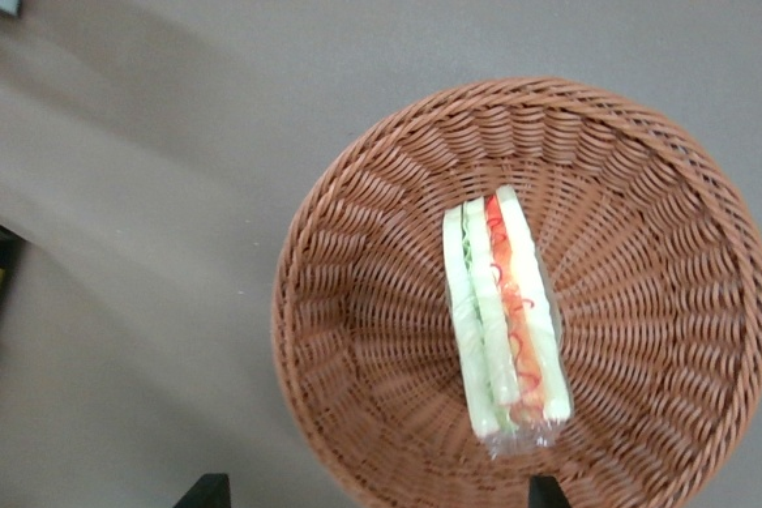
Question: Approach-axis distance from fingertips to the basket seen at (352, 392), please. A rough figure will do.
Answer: Around 19 cm

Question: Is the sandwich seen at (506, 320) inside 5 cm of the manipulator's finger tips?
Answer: No

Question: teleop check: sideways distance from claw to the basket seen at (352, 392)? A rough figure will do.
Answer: 3 cm to the left

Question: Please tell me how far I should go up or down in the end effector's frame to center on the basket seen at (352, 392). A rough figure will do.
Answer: 3 cm down

